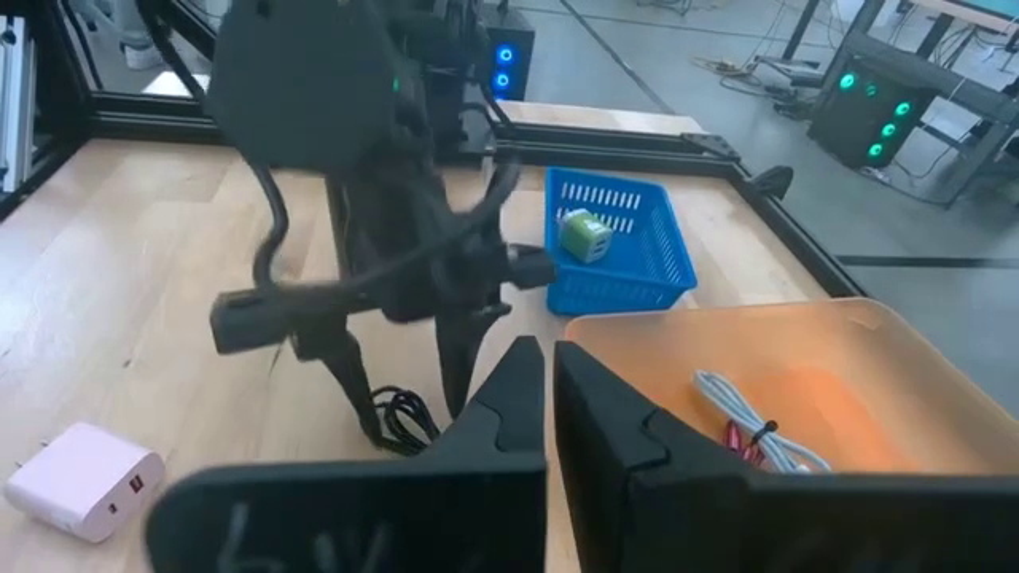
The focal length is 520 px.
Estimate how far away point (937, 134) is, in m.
2.888
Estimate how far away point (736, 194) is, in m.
0.625
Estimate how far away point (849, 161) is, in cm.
307.3
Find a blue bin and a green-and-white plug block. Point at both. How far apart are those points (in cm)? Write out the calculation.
Blue bin: at (639, 279), depth: about 37.3 cm
Green-and-white plug block: at (585, 233), depth: about 44.9 cm
Offset across the image: about 4.9 cm
Depth offset = 44.9 - 37.3 = 7.6 cm
Distance = sqrt(offset across the image^2 + depth offset^2) = sqrt(4.9^2 + 7.6^2) = 9.0 cm
